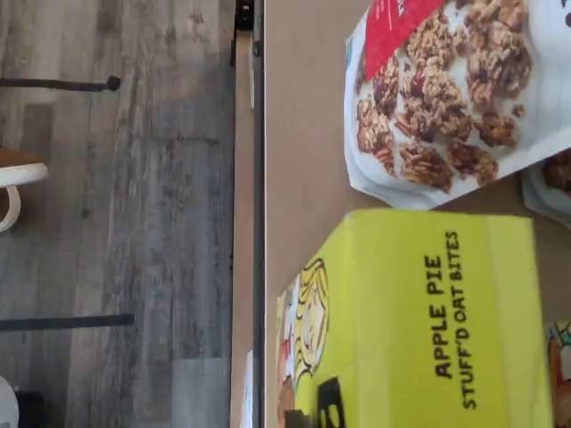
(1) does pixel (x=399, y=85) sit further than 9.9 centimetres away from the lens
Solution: Yep
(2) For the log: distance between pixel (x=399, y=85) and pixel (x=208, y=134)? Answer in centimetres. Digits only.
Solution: 88.6
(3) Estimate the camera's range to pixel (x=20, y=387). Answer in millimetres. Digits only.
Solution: 909
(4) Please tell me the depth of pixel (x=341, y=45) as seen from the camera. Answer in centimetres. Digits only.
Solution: 32.6
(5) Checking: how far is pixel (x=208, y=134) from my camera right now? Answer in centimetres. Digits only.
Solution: 109.0
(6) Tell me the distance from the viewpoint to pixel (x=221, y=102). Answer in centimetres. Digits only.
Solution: 111.6
